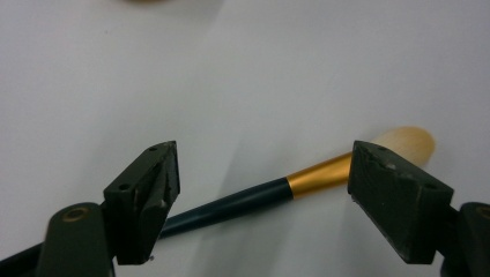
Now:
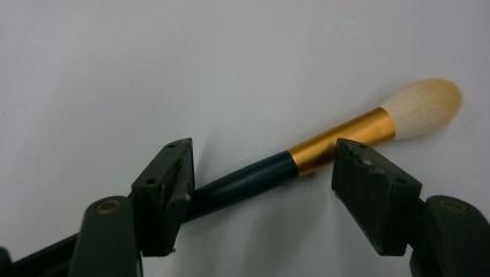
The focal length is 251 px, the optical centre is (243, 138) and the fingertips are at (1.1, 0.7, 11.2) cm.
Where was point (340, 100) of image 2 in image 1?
[332, 138]
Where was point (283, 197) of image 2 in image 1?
[279, 215]
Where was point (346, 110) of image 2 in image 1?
[337, 146]
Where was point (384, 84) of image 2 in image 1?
[371, 126]
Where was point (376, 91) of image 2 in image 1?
[364, 132]
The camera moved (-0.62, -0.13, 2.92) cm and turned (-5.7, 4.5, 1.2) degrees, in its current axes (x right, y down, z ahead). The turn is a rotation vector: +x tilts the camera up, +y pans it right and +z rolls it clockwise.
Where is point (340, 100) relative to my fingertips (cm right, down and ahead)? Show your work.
In image 1: (332, 138)
Lens distortion: small
With the camera's turn undone = (332, 138) rotated by (5.7, -4.5, -1.2) degrees = (310, 112)
Shift in x = 310 - 340 = -30 px
Pixels from centre = 310 - 243 = 67 px
Depth = (focal length * move right - pixels from centre * move ahead) / shift = (251 * (-0.62) - 67 * 2.92) / (-30) = (-155.62 - 195.64) / (-30) = -351.26 / (-30) = 11.7 cm
Right of the camera = (x - centre x) * depth / focal length = (340 - 243) * 11.7 / 251 = 4.5 cm
Down from the camera = (y - centre y) * depth / focal length = (100 - 138) * 11.7 / 251 = -1.8 cm
Offset = (right, down, depth) - fingertips = (4.5, -1.8, 11.7) - (1.1, 0.7, 11.2) = (3.4, -2.5, 0.5) cm
Would the fingertips close on that exact spot? no
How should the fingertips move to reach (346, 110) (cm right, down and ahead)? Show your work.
In image 1: (337, 146)
Lens distortion: small
With the camera's turn undone = (337, 146) rotated by (5.7, -4.5, -1.2) degrees = (315, 119)
Shift in x = 315 - 346 = -31 px
Pixels from centre = 315 - 243 = 72 px
Depth = (focal length * move right - pixels from centre * move ahead) / shift = (251 * (-0.62) - 72 * 2.92) / (-31) = (-155.62 - 210.24) / (-31) = -365.86 / (-31) = 11.8 cm
Right of the camera = (x - centre x) * depth / focal length = (346 - 243) * 11.8 / 251 = 4.8 cm
Down from the camera = (y - centre y) * depth / focal length = (110 - 138) * 11.8 / 251 = -1.3 cm
Offset = (right, down, depth) - fingertips = (4.8, -1.3, 11.8) - (1.1, 0.7, 11.2) = (3.7, -2.0, 0.6) cm
Would the fingertips close on that exact spot? maybe
